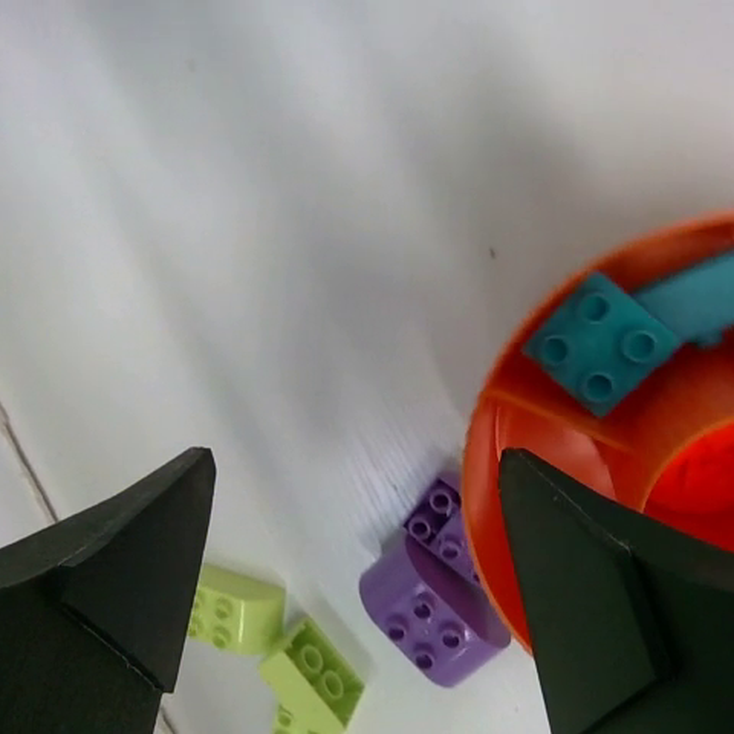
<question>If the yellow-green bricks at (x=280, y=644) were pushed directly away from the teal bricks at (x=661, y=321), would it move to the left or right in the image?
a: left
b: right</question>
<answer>a</answer>
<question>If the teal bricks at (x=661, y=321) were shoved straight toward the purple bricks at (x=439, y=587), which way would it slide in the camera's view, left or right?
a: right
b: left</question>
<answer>b</answer>
